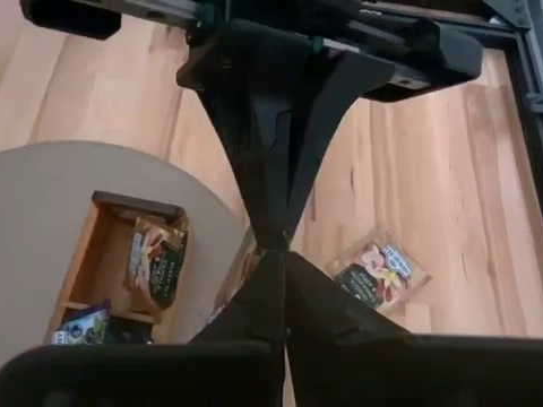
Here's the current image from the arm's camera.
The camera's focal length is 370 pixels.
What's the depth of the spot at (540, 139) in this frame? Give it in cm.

Roughly 41.4 cm

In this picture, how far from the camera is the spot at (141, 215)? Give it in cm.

Roughly 28.0 cm

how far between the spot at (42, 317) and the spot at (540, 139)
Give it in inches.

Roughly 20.5 in

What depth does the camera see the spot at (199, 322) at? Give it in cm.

Roughly 30.3 cm

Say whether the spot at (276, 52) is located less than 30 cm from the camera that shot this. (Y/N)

Y

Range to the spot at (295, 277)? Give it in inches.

Roughly 3.4 in

